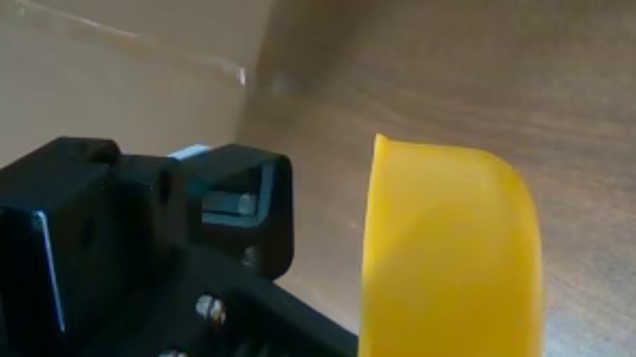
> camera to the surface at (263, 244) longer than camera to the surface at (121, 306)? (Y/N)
Y
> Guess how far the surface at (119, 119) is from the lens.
The surface at (119, 119) has a depth from the camera of 899 millimetres.
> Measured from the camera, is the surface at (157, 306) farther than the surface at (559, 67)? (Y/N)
N
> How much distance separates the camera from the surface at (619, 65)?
In camera coordinates, the surface at (619, 65) has a depth of 398 millimetres.
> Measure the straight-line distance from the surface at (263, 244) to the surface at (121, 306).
The distance from the surface at (263, 244) to the surface at (121, 306) is 77 millimetres.
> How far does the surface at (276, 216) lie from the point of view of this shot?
Measured from the camera, the surface at (276, 216) is 229 millimetres away.
